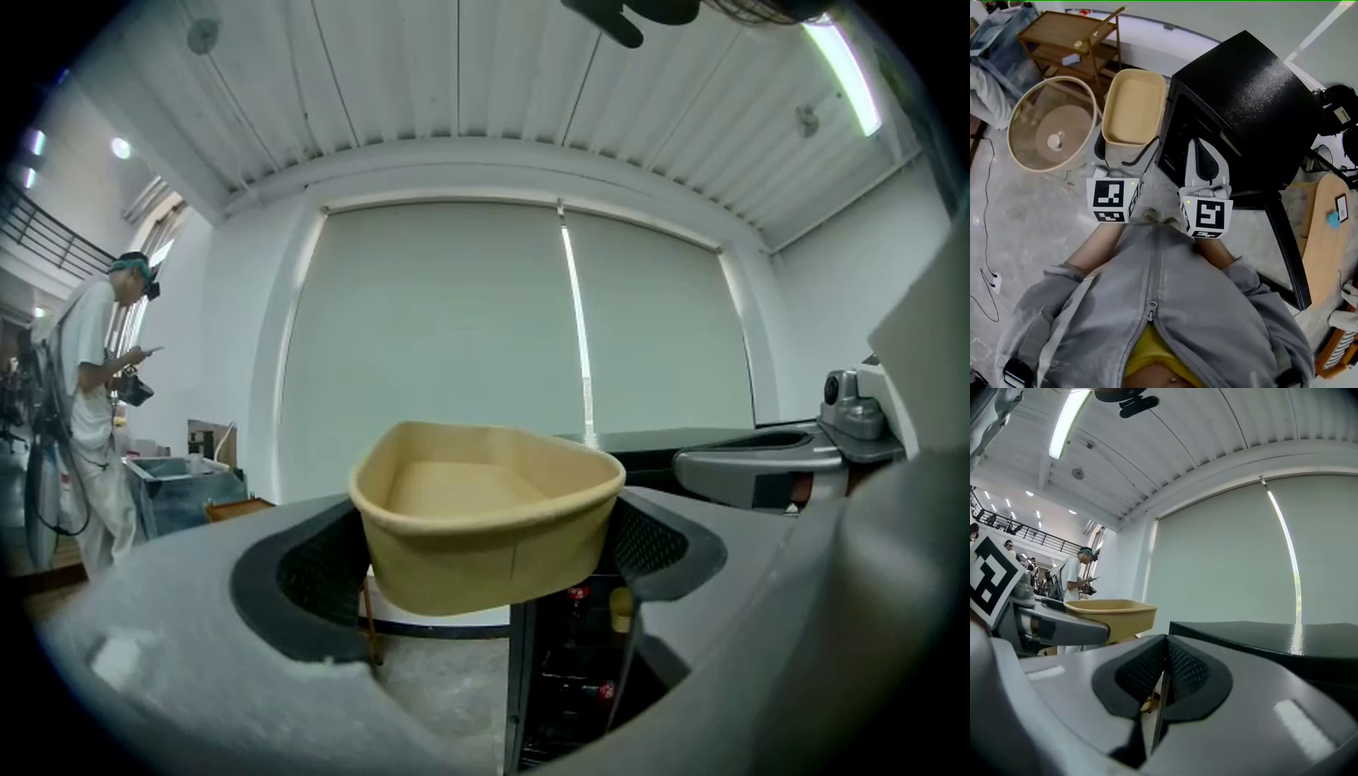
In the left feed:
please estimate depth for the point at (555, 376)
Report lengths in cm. 117.2 centimetres.
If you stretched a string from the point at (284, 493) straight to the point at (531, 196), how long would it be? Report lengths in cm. 243.1 centimetres.
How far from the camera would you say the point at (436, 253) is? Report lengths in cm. 123.6 centimetres.
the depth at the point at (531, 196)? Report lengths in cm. 129.9 centimetres.
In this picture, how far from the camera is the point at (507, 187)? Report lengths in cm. 124.6 centimetres.
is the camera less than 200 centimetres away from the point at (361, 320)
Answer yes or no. Yes.
